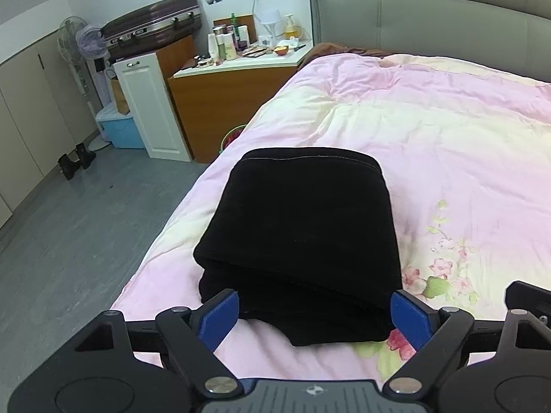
As far as I can tell, the grey headboard is 95 cm from the camera.
The direct distance between the white cabinet at pixel [153, 107] and the black pants at pixel [300, 233] works out to 176 cm.
The distance of the pink floral quilt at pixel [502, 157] from the grey headboard at pixel [460, 19] is about 80 cm.
The pink floral quilt appears at a camera distance of 54 cm.
The black pants are approximately 23 cm in width.
